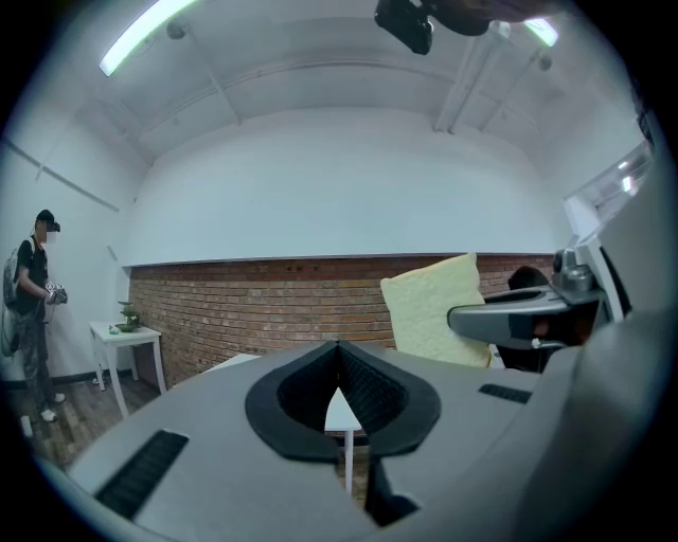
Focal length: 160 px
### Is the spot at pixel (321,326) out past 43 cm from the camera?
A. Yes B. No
A

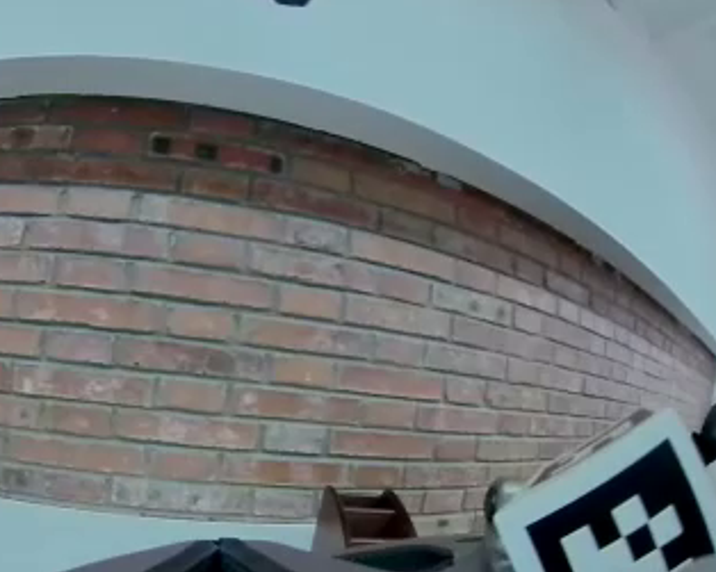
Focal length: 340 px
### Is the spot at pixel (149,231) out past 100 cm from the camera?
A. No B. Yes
A

